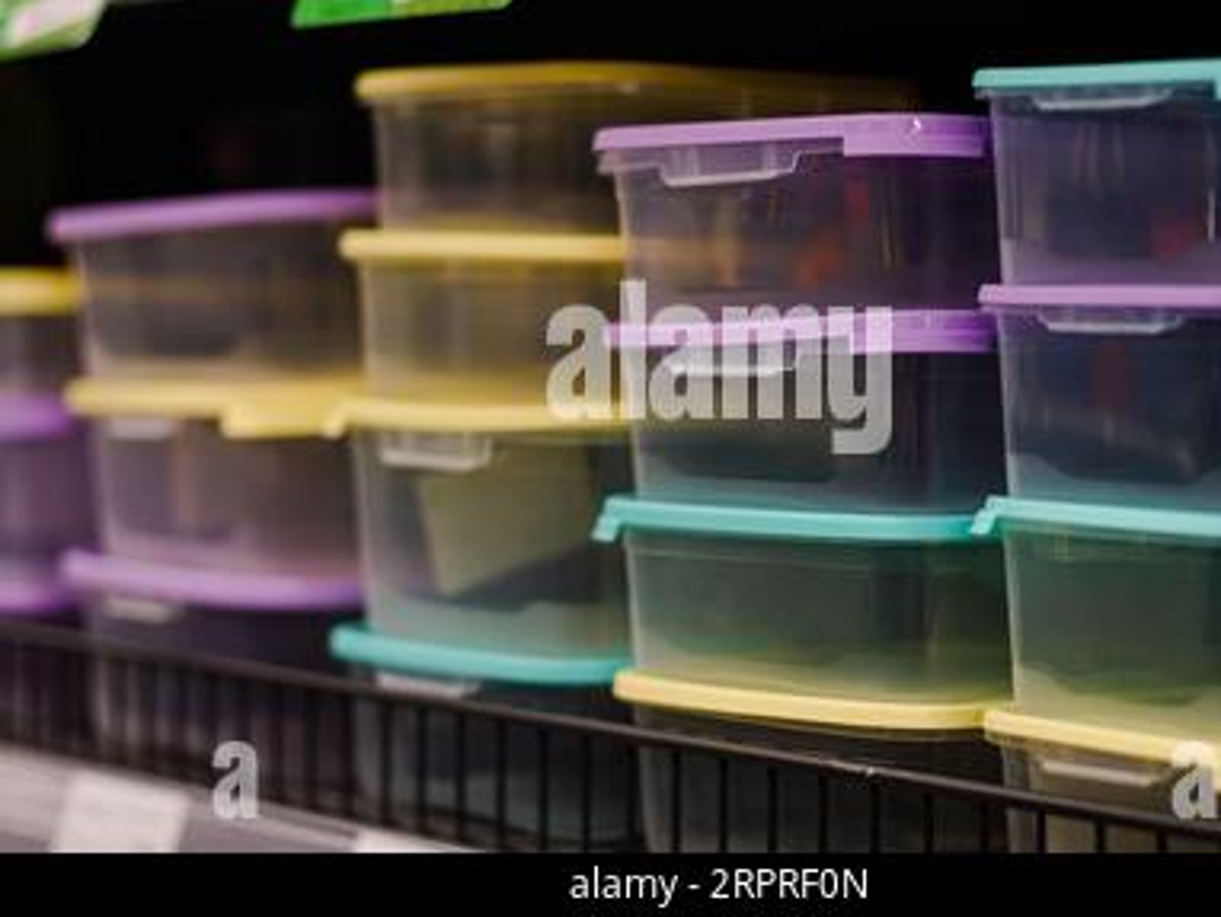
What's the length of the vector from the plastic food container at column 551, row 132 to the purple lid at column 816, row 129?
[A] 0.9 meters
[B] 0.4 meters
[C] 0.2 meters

[C] 0.2 meters

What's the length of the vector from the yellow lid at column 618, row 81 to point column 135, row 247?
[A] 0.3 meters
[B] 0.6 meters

[A] 0.3 meters

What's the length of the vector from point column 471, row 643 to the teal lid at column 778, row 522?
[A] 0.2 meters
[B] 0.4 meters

[A] 0.2 meters

